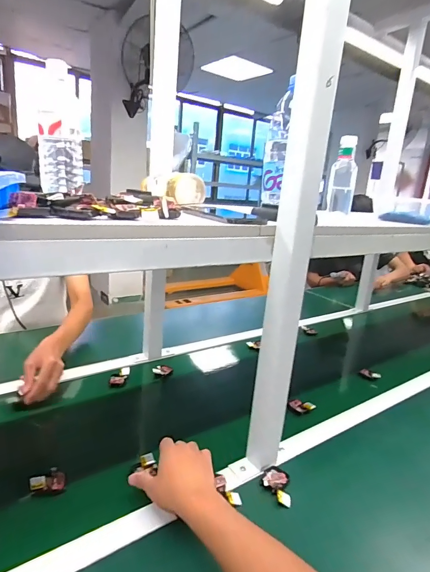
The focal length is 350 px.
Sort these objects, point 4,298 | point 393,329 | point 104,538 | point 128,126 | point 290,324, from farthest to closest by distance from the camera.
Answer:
point 128,126, point 393,329, point 4,298, point 290,324, point 104,538

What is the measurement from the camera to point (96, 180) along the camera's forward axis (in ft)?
8.612

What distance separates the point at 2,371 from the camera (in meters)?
1.041

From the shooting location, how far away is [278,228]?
523mm

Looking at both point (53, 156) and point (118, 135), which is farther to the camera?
point (118, 135)

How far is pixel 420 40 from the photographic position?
1.128 metres

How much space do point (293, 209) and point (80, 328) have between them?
0.664 meters

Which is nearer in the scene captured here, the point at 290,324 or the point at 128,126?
the point at 290,324

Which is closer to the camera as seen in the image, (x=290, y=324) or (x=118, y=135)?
(x=290, y=324)

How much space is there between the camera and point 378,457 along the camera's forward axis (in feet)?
2.400

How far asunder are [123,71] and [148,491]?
246.3 cm

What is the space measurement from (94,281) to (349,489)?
2.498 meters

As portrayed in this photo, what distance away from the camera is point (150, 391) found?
963mm

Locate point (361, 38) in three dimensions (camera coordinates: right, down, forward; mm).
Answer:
(534, -906, 1281)

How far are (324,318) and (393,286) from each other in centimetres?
50.6

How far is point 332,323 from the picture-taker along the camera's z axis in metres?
1.683

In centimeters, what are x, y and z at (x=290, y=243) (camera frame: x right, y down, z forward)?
(10.8, -6.1, 50.7)

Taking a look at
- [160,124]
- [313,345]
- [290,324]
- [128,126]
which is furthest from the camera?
[128,126]

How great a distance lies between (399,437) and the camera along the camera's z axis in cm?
77.8

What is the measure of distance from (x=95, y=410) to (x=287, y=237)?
41.58 inches

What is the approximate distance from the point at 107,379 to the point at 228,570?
1.670 feet

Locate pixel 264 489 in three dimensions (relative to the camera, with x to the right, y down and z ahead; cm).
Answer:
(7.7, 31.8, 56.3)

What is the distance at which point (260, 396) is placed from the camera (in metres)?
0.591
